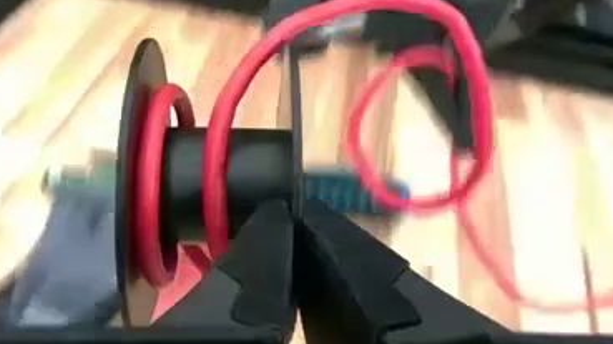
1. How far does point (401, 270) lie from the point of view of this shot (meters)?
0.075
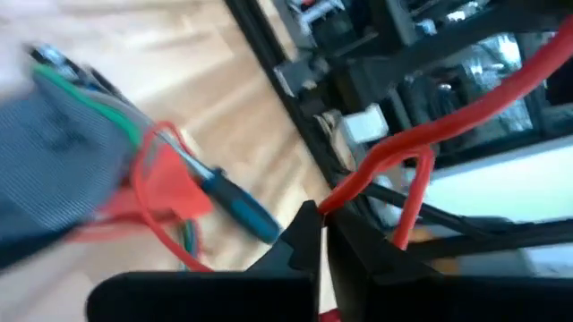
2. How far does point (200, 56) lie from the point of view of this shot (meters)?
0.369
